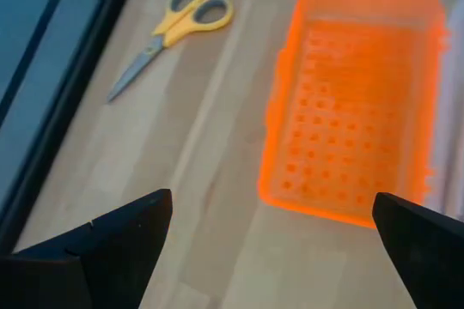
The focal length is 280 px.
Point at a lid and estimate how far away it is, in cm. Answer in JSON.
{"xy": [358, 120], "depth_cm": 26.9}
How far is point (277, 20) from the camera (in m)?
0.310
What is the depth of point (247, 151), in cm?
28.7
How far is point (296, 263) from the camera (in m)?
0.258
